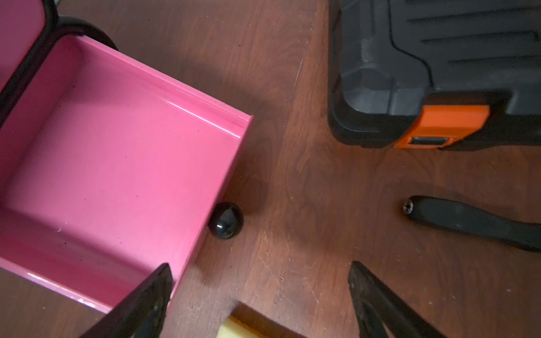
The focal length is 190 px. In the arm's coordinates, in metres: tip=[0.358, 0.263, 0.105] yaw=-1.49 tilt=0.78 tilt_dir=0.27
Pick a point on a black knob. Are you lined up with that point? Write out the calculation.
Black knob: at (226, 222)
Spot straight below the gripper: (279, 251)
Offset right in the picture ~ -0.039 m
Offset up in the picture ~ 0.025 m
Picture right, in the arm's axes = (cos(yaw), sin(yaw)) = (cos(-1.49), sin(-1.49)) = (0.081, -0.997)
Picture up, in the arm's axes = (-sin(yaw), cos(yaw)) = (0.997, 0.081)
Move = offset right * picture right + offset up * picture up = -0.039 * (0.081, -0.997) + 0.025 * (0.997, 0.081) = (0.022, 0.041) m
New position = tip + move = (0.358, 0.263) + (0.022, 0.041) = (0.380, 0.304) m
Length of the move = sqrt(0.022**2 + 0.041**2) = 0.047 m
Lined up (within 0.02 m)? 0.047 >= 0.02, so no
